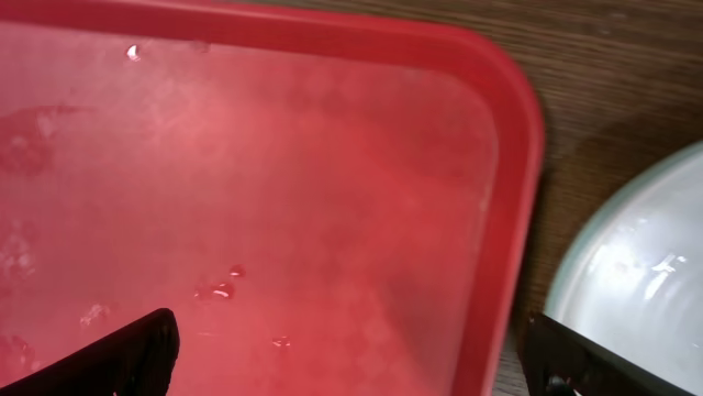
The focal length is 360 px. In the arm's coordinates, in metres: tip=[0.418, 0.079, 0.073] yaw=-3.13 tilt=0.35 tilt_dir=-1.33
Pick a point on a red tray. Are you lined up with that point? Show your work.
Red tray: at (269, 160)
Where the gripper would land: (362, 252)
Gap right in the image ≈ -0.046 m
Gap up in the image ≈ 0.046 m
Image right, in the arm's axes = (cos(yaw), sin(yaw)) = (cos(-3.13), sin(-3.13)) = (-1.000, -0.012)
Image up, in the arm's axes = (-sin(yaw), cos(yaw)) = (0.012, -1.000)
Move = gap right × image right + gap up × image up = -0.046 × (-1.000, -0.012) + 0.046 × (0.012, -1.000) = (0.047, -0.045) m
New position = tip + move = (0.418, 0.079) + (0.047, -0.045) = (0.465, 0.034) m
Length of the move = √(0.047² + (-0.045)²) = 0.065 m
Lined up (within 0.02 m)? 0.065 ≥ 0.02, so no
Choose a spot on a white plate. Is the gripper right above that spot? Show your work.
White plate: at (626, 293)
Where the gripper would land: (362, 252)
Gap right in the image ≈ 0.122 m
Gap up in the image ≈ -0.015 m
Image right, in the arm's axes = (cos(yaw), sin(yaw)) = (cos(-3.13), sin(-3.13)) = (-1.000, -0.012)
Image up, in the arm's axes = (-sin(yaw), cos(yaw)) = (0.012, -1.000)
Move = gap right × image right + gap up × image up = 0.122 × (-1.000, -0.012) + (-0.015) × (0.012, -1.000) = (-0.122, 0.014) m
New position = tip + move = (0.418, 0.079) + (-0.122, 0.014) = (0.296, 0.093) m
Length of the move = √((-0.122)² + 0.014²) = 0.123 m
Lined up (within 0.02 m)? 0.123 ≥ 0.02, so no
